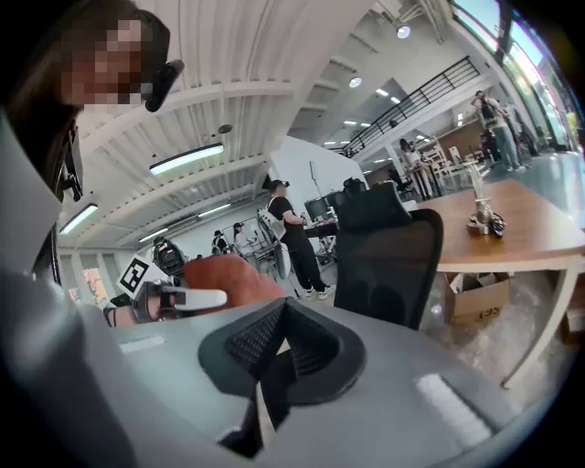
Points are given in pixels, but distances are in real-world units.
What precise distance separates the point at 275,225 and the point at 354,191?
2398 millimetres

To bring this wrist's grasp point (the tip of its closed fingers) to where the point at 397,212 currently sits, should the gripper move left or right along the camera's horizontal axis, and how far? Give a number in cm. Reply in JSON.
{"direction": "right", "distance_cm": 38.4}

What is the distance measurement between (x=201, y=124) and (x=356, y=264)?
263.6 centimetres

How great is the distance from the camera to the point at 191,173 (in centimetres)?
265.5

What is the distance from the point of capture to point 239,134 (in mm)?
2241

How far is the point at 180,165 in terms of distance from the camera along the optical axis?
2.244 m

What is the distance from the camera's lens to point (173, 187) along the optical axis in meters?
2.534

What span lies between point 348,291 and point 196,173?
11.835 feet

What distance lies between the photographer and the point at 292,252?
1669 mm

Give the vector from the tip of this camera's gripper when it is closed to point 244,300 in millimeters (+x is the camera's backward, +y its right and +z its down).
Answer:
(-84, -60, 52)

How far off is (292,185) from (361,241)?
269.7cm

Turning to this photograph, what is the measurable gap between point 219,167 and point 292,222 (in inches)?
100.91

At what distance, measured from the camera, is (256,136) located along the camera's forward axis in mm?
2516

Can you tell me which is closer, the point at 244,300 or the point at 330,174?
the point at 244,300

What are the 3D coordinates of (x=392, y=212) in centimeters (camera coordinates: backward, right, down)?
(-42.5, 36.9, -6.5)

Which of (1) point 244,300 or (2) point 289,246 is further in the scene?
(2) point 289,246

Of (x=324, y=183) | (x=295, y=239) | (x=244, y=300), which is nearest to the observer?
(x=244, y=300)

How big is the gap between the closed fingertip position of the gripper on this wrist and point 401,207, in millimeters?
506

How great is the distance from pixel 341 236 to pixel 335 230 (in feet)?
3.143

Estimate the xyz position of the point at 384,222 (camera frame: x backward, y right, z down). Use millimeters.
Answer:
(-471, 366, -32)

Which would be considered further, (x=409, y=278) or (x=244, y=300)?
(x=409, y=278)

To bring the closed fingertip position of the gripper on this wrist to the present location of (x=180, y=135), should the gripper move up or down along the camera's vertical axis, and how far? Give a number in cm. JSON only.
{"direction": "up", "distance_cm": 153.8}

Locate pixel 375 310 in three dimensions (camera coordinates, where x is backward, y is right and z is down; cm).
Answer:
(-46.0, 34.6, 32.1)

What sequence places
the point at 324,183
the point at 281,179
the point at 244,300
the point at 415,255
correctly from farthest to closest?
1. the point at 324,183
2. the point at 281,179
3. the point at 415,255
4. the point at 244,300

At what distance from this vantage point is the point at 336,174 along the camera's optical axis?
414.1 cm

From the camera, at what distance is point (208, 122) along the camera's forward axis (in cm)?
161.8

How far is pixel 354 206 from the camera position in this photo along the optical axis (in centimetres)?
58.3
